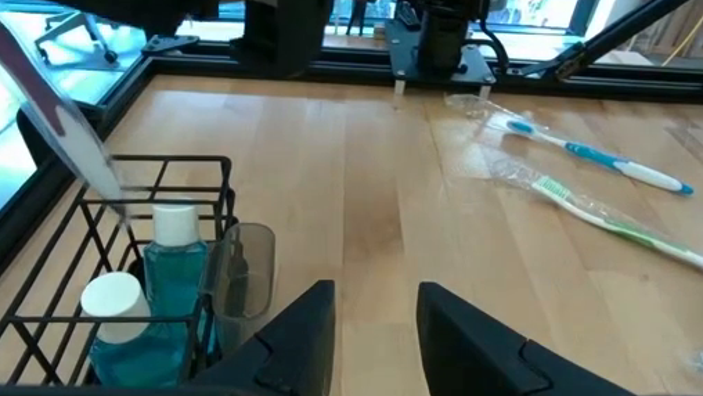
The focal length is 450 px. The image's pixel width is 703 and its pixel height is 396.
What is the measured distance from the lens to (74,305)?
28.4 cm

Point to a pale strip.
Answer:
(39, 93)

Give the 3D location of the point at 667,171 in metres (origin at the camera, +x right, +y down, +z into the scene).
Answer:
(0.323, -0.027, 0.470)

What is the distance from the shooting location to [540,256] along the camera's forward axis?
14.05 inches

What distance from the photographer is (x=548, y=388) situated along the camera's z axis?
59 millimetres

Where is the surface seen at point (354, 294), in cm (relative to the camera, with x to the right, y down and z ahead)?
(0.2, 6.8, 31.3)

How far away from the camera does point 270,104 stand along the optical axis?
0.520 m

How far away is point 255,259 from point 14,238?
22.3 centimetres

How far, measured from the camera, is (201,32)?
0.635 metres

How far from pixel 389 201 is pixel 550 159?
19.0 centimetres

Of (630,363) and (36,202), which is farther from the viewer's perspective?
(36,202)

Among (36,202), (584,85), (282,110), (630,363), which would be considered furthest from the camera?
(584,85)

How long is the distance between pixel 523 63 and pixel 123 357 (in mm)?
579

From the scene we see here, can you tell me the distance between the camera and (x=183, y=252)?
0.223m

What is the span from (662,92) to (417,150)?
36.8 cm

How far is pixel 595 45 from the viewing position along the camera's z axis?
0.549 metres

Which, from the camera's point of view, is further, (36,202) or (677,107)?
(677,107)

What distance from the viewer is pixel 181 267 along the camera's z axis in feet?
0.737
